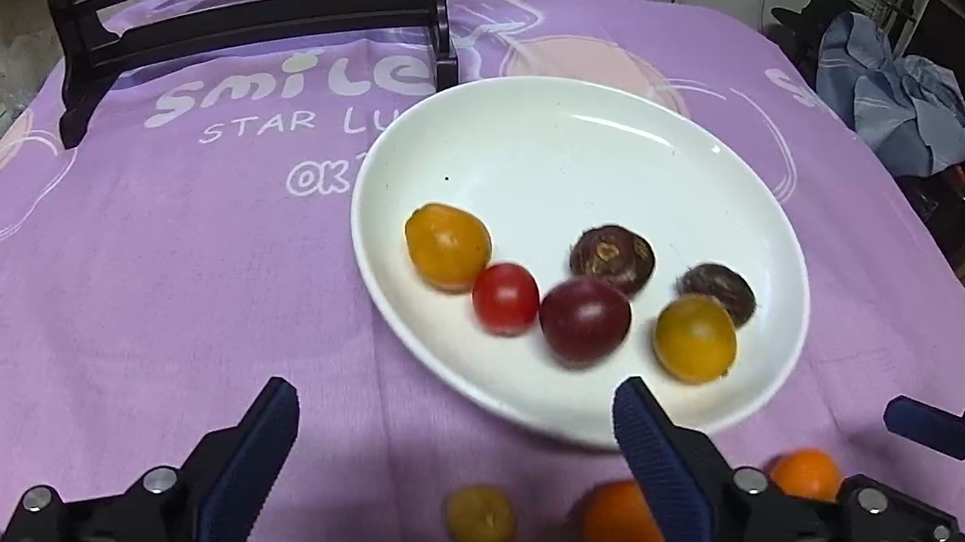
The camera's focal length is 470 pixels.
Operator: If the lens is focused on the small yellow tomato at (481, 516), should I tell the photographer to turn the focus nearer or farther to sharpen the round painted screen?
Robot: Farther.
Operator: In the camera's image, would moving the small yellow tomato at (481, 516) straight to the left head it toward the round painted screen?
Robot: Yes.
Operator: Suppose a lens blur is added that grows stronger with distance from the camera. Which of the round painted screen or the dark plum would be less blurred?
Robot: The dark plum.
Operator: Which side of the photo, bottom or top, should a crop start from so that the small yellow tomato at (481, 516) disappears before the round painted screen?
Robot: Bottom.
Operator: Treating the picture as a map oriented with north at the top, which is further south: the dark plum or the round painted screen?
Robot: The dark plum.
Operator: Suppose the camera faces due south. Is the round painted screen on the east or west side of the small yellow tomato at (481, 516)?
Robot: East.
